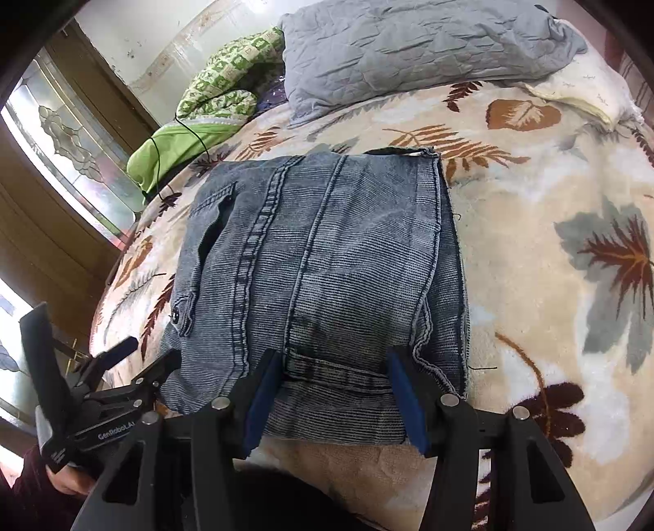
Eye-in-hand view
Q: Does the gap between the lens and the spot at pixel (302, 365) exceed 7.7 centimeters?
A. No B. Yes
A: B. Yes
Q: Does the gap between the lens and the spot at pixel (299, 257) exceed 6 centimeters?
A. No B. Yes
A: B. Yes
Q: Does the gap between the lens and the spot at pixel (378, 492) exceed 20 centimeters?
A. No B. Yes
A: A. No
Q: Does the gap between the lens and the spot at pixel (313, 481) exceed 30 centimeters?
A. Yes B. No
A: B. No
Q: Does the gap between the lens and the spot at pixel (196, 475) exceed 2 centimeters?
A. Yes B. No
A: A. Yes
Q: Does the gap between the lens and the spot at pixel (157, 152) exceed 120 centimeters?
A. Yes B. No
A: B. No
